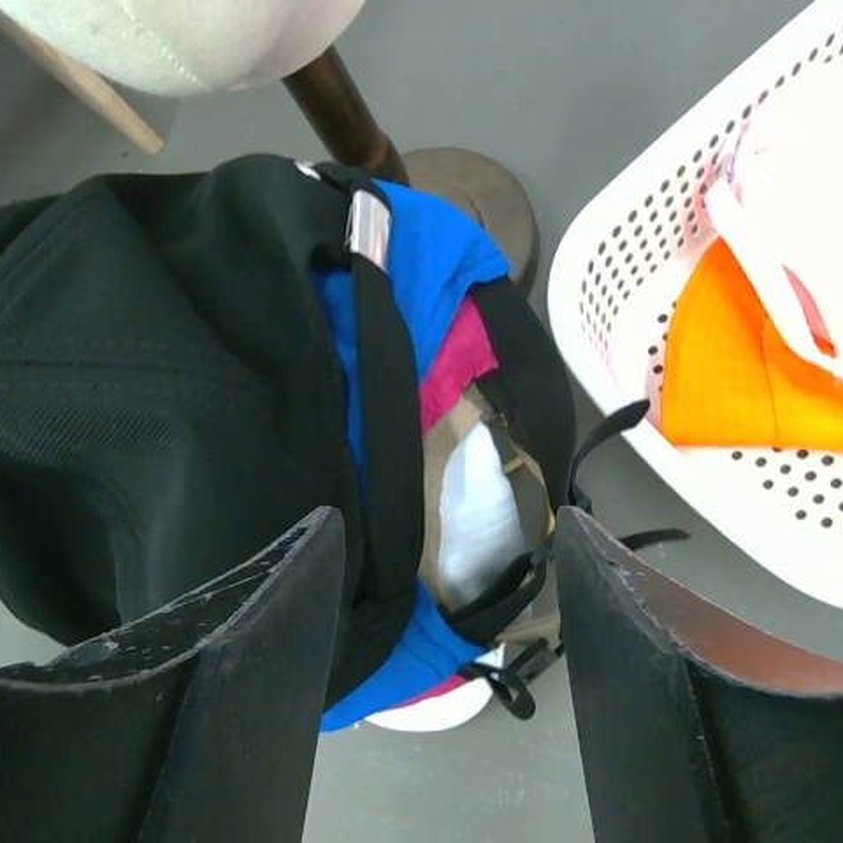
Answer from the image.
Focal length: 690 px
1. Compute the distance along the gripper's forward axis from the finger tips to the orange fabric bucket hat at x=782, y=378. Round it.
approximately 6 inches
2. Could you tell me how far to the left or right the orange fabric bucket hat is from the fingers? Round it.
6 inches right
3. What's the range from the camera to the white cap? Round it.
approximately 8 inches
